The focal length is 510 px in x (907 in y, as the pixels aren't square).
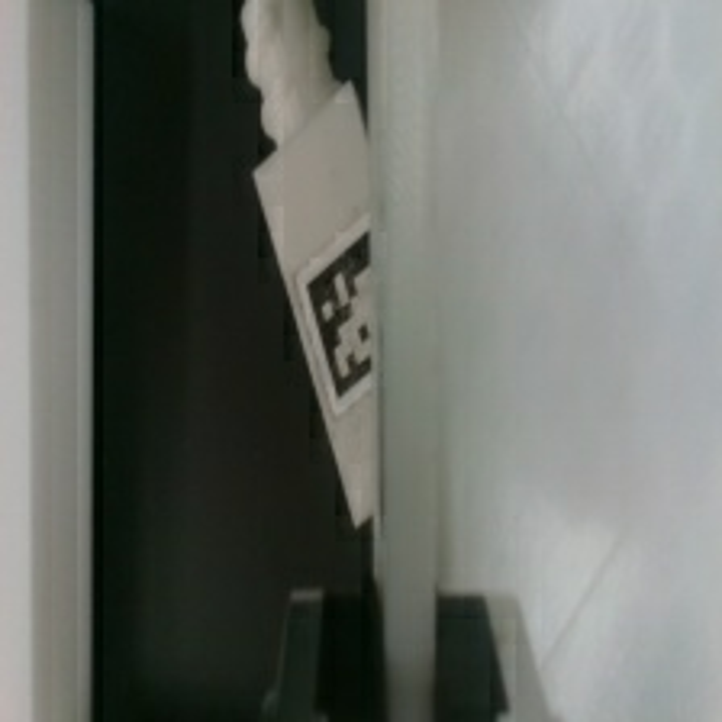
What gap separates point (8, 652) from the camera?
0.162m

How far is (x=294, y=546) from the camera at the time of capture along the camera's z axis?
17.7cm

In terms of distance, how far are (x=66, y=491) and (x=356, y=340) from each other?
0.107m

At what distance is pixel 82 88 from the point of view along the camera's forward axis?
168 millimetres

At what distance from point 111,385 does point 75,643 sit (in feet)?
0.173

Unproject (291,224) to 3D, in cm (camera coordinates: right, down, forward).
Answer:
(-2.1, -2.0, 14.1)

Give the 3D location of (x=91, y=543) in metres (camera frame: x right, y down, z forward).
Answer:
(-0.098, 0.038, 0.182)

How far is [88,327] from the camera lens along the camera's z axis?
6.89 inches

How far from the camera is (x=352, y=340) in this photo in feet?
0.462

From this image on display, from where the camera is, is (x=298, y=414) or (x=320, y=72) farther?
(x=298, y=414)

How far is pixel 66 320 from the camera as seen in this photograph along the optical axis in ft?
0.555

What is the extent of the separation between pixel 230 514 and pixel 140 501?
3.2cm

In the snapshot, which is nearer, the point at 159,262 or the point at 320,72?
the point at 320,72

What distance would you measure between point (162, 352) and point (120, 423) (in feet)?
0.069

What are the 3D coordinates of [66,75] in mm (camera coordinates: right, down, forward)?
(-96, -50, 163)

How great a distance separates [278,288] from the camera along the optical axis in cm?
16.9

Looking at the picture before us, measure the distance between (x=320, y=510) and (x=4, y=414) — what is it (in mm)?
100

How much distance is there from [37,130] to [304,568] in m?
0.115

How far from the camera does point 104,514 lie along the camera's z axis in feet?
0.594

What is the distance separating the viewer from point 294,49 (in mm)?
147

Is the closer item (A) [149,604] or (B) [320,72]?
(B) [320,72]
